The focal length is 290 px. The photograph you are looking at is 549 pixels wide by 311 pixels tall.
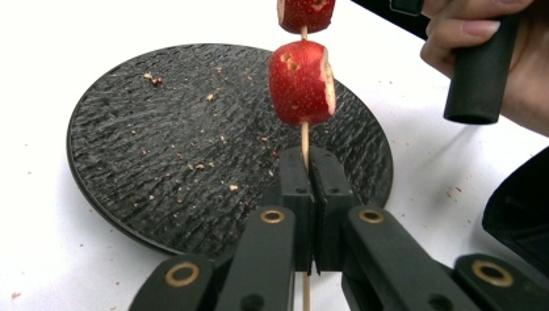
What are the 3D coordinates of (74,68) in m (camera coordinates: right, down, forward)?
(-0.164, -0.071, 0.232)

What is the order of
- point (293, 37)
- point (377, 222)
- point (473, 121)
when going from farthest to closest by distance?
point (293, 37) → point (473, 121) → point (377, 222)

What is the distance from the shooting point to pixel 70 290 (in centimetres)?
12.6

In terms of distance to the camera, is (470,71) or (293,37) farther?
(293,37)

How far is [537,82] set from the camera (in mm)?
142

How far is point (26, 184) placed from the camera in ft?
0.513

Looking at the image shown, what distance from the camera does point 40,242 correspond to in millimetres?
138

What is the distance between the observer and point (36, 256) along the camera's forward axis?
13.3cm

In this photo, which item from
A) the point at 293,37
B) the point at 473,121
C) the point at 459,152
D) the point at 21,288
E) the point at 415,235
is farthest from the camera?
the point at 293,37

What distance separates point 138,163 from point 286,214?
12.2 centimetres

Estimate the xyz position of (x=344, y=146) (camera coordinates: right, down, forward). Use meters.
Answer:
(0.052, -0.007, 0.211)

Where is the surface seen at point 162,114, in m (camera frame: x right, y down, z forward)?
(-0.078, -0.028, 0.198)

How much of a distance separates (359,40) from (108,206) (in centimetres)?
37.9

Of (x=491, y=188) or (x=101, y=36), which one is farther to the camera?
(x=101, y=36)

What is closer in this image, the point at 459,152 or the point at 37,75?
the point at 37,75

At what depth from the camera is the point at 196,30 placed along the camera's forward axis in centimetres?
31.9

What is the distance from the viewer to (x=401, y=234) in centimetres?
6.4

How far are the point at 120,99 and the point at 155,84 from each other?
1.21 inches

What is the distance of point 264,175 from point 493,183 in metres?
0.200

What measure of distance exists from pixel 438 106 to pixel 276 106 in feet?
0.918

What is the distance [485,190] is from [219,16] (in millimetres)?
341

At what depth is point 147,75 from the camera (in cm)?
21.5

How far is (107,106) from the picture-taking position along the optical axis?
0.597 ft
